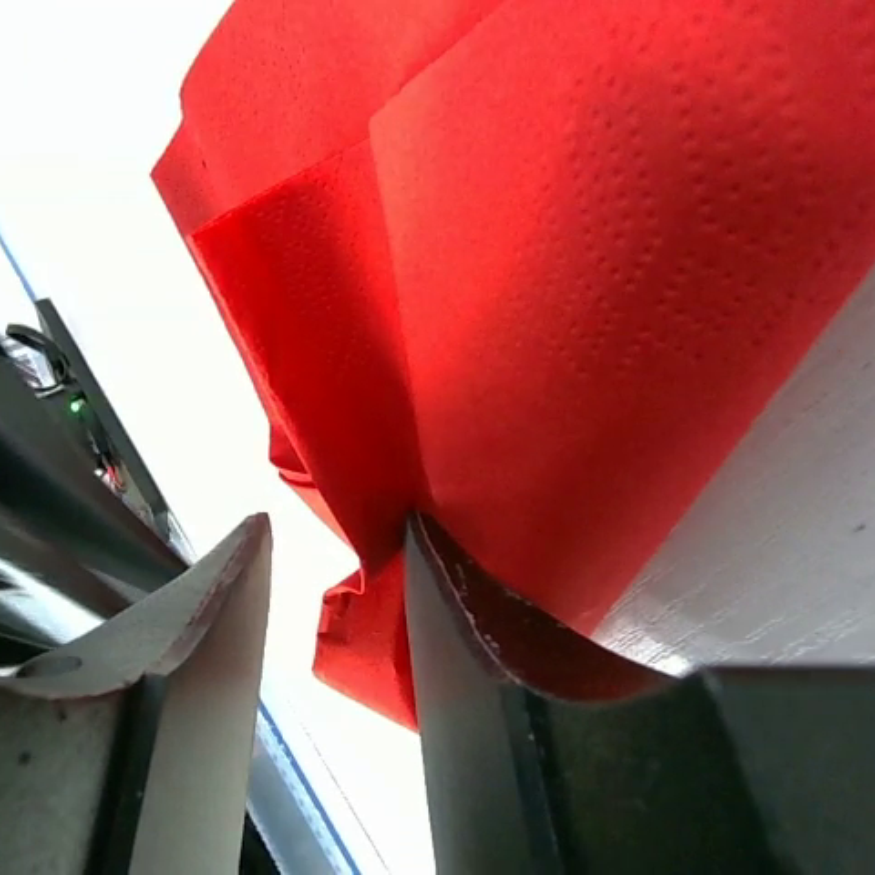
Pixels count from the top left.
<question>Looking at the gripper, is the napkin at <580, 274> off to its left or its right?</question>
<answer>Right, that's it.</answer>
